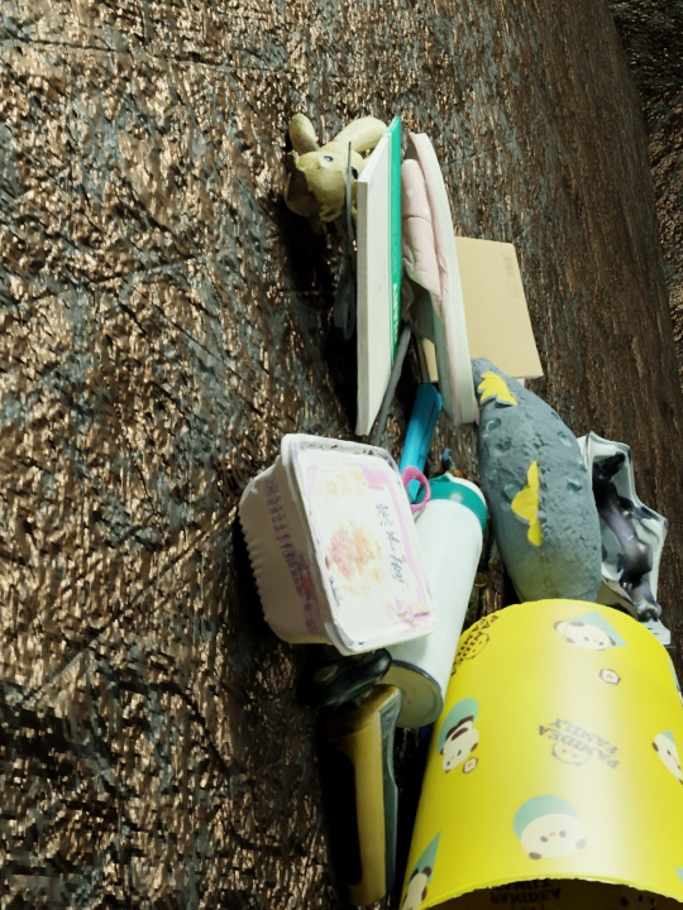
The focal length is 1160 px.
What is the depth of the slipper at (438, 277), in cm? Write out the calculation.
Edges: (414, 132), (453, 423)
Actual size across the line of sight ≈ 26.2 cm
Size in pixels = √((453 − 414)² + (423 − 132)²) = 294 px
Distance from the camera = focal length × actual size ÷ size in pixels = 1160 × 26.2 ÷ 294 = 103.4 cm
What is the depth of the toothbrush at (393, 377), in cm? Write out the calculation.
Edges: (409, 325), (373, 441)
Actual size across the line of sight ≈ 9.9 cm
Size in pixels = √((409 − 373)² + (441 − 325)²) = 121 px
Distance from the camera = focal length × actual size ÷ size in pixels = 1160 × 9.9 ÷ 121 = 94.9 cm
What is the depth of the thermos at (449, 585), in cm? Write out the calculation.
Edges: (460, 477), (409, 728)
Actual size across the line of sight ≈ 19.8 cm
Size in pixels = √((460 − 409)² + (728 − 477)²) = 256 px
Distance from the camera = focal length × actual size ÷ size in pixels = 1160 × 19.8 ÷ 256 = 89.7 cm
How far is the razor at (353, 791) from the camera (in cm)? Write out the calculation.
Edges: (331, 647), (376, 902)
Actual size across the line of sight ≈ 16.9 cm
Size in pixels = √((376 − 331)² + (902 − 647)²) = 259 px
Distance from the camera = focal length × actual size ÷ size in pixels = 1160 × 16.9 ÷ 259 = 75.7 cm
